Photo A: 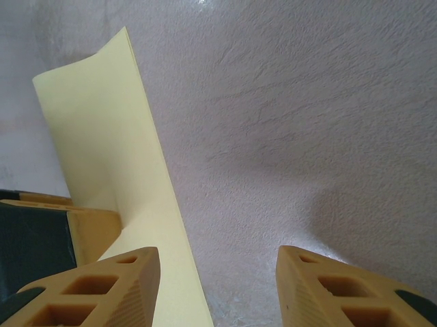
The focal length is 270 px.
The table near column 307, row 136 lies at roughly 91 mm from the camera.
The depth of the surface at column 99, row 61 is 162 mm.
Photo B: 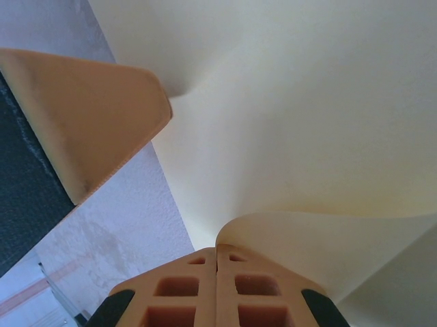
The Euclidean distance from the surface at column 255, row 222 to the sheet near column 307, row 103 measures 43 mm.
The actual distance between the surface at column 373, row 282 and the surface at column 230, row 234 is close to 46 mm.
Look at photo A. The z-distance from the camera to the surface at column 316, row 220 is 97 mm.
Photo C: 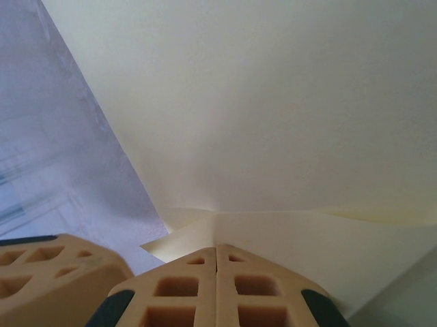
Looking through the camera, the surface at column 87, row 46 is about 94 mm away.
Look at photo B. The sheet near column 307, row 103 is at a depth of 63 mm.
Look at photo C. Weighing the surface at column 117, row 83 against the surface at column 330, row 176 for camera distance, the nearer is the surface at column 330, row 176.
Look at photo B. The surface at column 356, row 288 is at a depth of 73 mm.
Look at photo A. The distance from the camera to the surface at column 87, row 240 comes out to 148 mm.
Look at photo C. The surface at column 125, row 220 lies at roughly 145 mm from the camera.
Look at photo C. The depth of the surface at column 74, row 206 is 214 mm.
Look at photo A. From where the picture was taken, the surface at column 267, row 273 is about 118 mm away.
